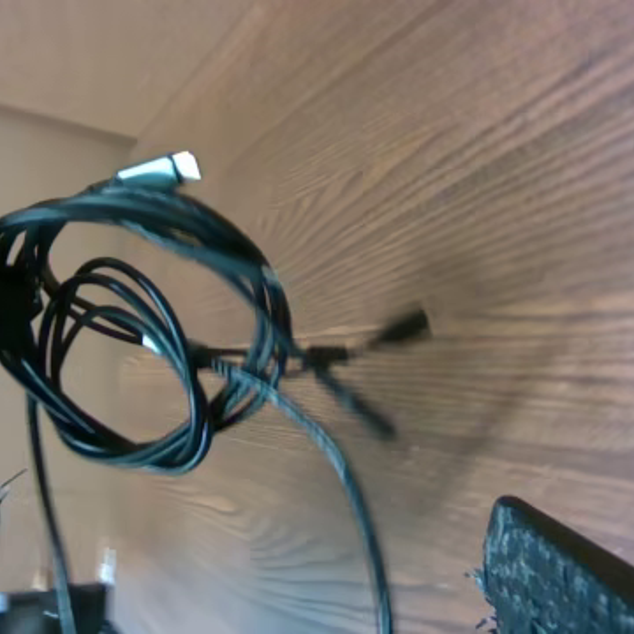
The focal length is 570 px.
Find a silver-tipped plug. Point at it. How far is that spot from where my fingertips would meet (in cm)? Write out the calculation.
Where the fingertips would meet: pixel (244, 524), depth ≈ 9.5 cm
Silver-tipped plug: pixel (169, 169), depth ≈ 18.6 cm
Forward = object depth - fingertip depth = 18.6 - 9.5 = 9.1 cm
Right of the fingertips ≈ -2.4 cm
Down from the fingertips ≈ -8.2 cm
Distance = sqrt(forward^2 + right^2 + down^2) = sqrt(9.1^2 + (-2.4)^2 + (-8.2)^2) = 12.5 cm
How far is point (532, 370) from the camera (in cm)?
29.8
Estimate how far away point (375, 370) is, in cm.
40.6
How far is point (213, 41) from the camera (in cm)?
70.3
